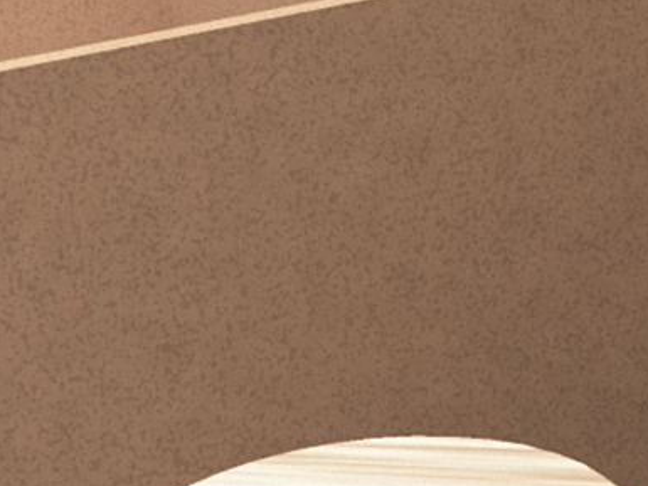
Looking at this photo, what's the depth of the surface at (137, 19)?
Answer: 0.658 meters
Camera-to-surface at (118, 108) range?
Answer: 0.345 meters
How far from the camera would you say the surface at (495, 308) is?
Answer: 0.391 meters
